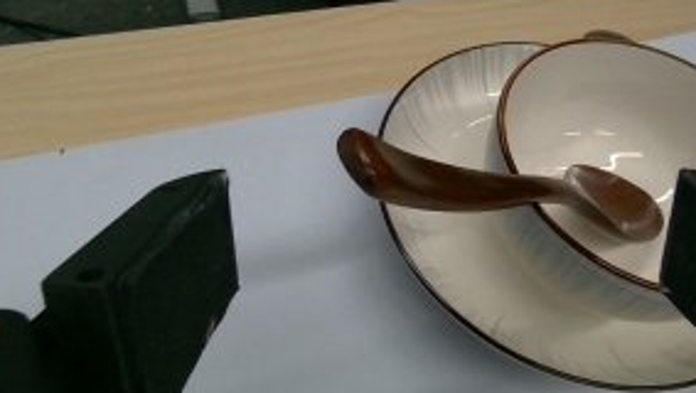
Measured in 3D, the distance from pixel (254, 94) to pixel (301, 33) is 2.5 inches.
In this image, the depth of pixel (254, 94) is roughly 12.2 inches.
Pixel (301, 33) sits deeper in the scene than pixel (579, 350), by 6.0 inches.
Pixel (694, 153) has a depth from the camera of 8.1 inches.
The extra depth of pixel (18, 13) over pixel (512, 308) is 41.9 inches.
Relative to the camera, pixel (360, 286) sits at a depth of 8.6 inches.
